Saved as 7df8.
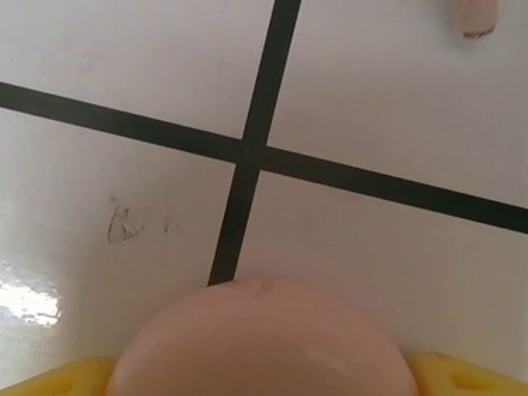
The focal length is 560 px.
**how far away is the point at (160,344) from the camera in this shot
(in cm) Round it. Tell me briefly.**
I'd estimate 8 cm.

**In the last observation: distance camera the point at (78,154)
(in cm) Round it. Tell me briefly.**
It's 9 cm away.

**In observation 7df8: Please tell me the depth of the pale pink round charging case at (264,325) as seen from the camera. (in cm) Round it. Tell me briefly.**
Depth: 8 cm.

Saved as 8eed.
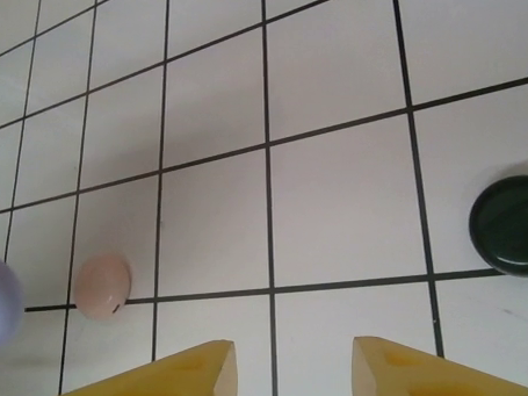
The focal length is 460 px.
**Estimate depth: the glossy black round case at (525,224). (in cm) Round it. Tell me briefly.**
The camera is 21 cm from the glossy black round case at (525,224).

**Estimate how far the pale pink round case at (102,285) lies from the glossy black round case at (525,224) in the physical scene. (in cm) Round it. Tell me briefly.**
Around 29 cm.

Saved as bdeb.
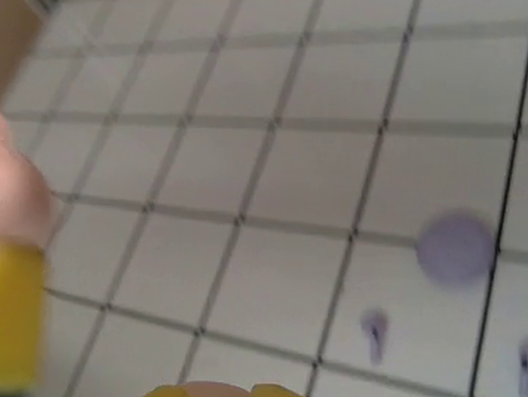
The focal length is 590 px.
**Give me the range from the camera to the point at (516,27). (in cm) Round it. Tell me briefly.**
I'd estimate 49 cm.

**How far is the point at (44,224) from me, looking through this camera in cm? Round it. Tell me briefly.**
Depth: 14 cm.

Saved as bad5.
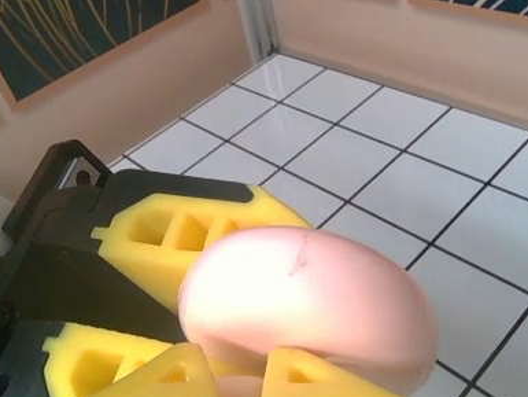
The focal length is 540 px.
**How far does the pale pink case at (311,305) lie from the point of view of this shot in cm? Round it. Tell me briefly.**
Estimated at 9 cm.

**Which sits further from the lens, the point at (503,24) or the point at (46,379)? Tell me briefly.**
I think the point at (503,24).

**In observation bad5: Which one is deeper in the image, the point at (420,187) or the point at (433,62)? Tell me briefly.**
I think the point at (433,62).

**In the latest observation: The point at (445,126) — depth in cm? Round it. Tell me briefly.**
The camera is 64 cm from the point at (445,126).

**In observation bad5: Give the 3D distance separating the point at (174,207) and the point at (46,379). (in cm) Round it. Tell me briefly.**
Looks like 5 cm.

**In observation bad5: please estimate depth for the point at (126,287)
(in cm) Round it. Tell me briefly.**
It's 13 cm away.

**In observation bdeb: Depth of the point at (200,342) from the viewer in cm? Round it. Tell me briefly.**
Roughly 45 cm from the viewpoint.

